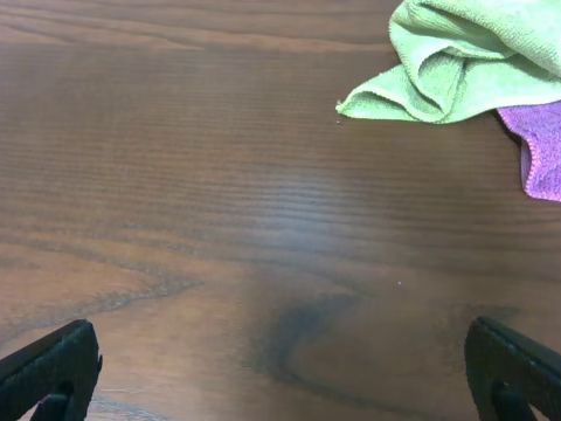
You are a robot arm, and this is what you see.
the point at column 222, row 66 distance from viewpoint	273 mm
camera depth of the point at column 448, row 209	214 mm
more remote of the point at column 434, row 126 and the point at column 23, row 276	the point at column 434, row 126
